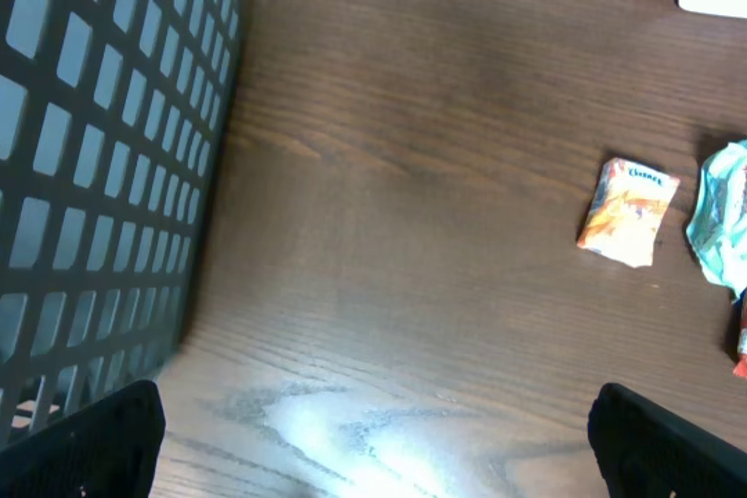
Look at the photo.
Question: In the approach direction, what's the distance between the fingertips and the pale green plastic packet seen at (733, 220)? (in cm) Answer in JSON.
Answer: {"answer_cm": 23.3}

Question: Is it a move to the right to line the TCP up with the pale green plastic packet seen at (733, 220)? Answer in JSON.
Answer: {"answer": true}

